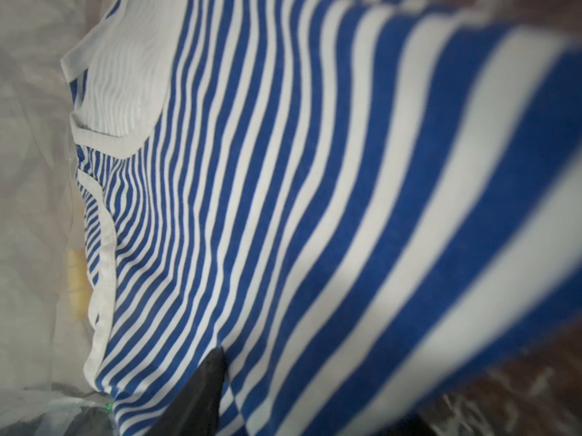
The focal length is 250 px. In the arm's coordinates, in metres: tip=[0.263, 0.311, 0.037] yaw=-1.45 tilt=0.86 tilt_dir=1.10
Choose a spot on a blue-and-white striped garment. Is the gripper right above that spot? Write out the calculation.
Blue-and-white striped garment: pixel (349, 141)
Going straight down, the gripper lands at: (288, 359)
Offset right in the picture ≈ 0.036 m
Offset up in the picture ≈ 0.067 m
Picture right, in the arm's axes = (cos(yaw), sin(yaw)) = (cos(-1.45), sin(-1.45)) = (0.121, -0.993)
Picture up, in the arm's axes = (-sin(yaw), cos(yaw)) = (0.993, 0.121)
Move = offset right × picture right + offset up × picture up = 0.036 × (0.121, -0.993) + 0.067 × (0.993, 0.121) = (0.071, -0.028) m
Target = tip + move = (0.263, 0.311) + (0.071, -0.028) = (0.334, 0.283) m
Length of the move = √(0.071² + (-0.028)²) = 0.076 m
Lined up (within 0.02 m)? 0.076 ≥ 0.02, so no
